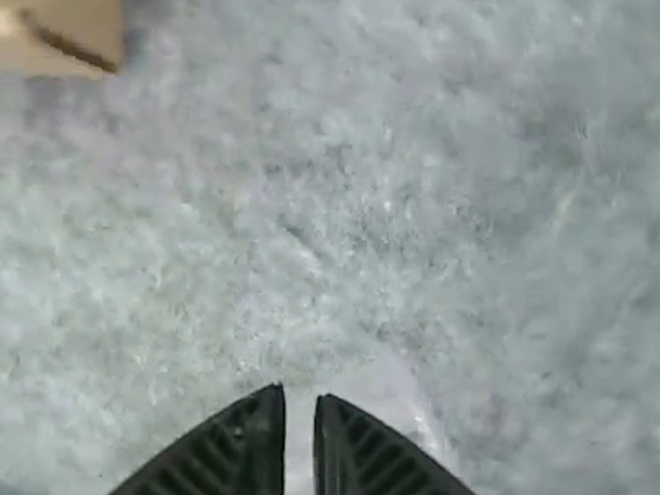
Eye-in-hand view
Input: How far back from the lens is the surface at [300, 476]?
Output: 193 mm
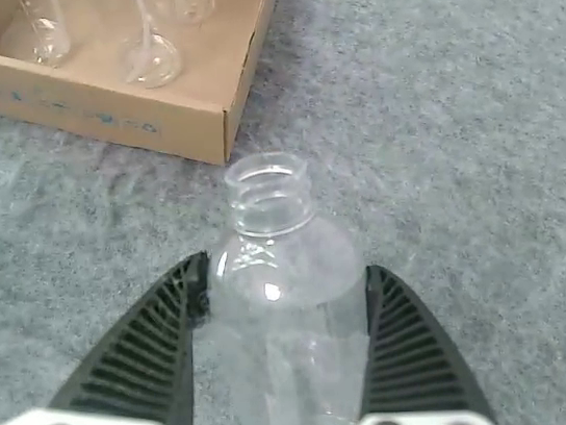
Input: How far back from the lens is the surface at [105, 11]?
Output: 301 mm
